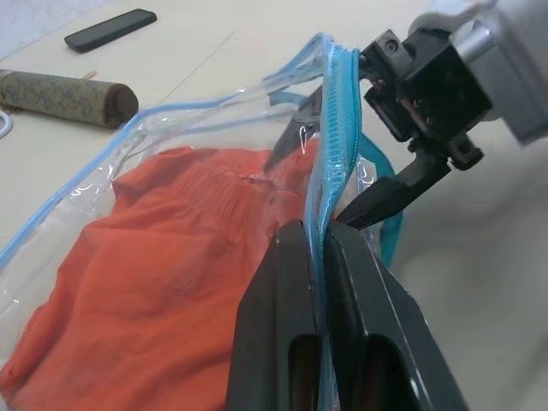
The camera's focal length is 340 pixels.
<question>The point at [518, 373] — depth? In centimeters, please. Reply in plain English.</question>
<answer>In this image, the depth of the point at [518, 373] is roughly 16.2 cm.</answer>
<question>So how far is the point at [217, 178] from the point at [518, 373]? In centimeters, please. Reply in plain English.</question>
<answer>Measured point to point, the point at [217, 178] and the point at [518, 373] are 20.0 cm apart.</answer>
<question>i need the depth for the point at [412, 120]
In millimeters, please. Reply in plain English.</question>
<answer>The estimated depth of the point at [412, 120] from the camera is 166 mm.</answer>
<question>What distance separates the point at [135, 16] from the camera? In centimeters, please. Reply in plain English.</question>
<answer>From where the picture was taken, the point at [135, 16] is about 54.6 cm away.</answer>
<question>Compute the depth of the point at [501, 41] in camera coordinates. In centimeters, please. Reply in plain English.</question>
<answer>From the viewpoint of this photo, the point at [501, 41] is 12.4 cm away.</answer>
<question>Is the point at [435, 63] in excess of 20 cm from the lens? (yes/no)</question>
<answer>no</answer>
